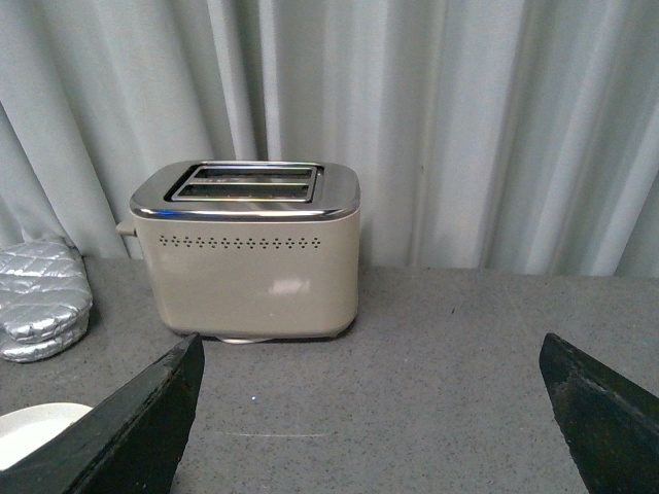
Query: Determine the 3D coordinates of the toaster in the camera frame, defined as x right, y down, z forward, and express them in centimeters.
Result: (-8.2, -1.0, 42.2)
